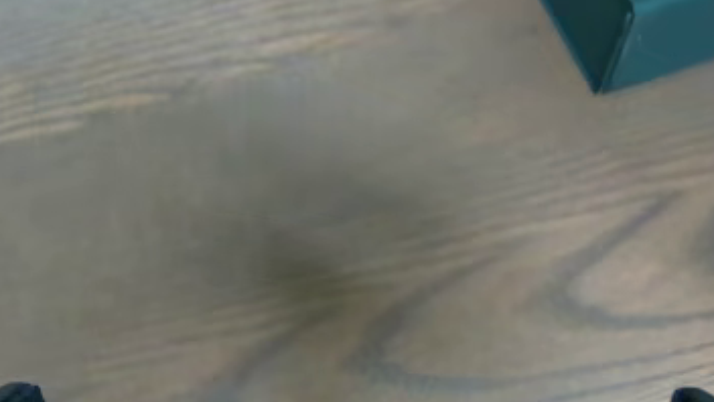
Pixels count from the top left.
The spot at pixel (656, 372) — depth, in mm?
~357 mm
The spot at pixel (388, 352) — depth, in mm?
~373 mm
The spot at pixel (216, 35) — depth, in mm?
~478 mm
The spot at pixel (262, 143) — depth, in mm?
~436 mm
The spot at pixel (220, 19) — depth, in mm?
~484 mm
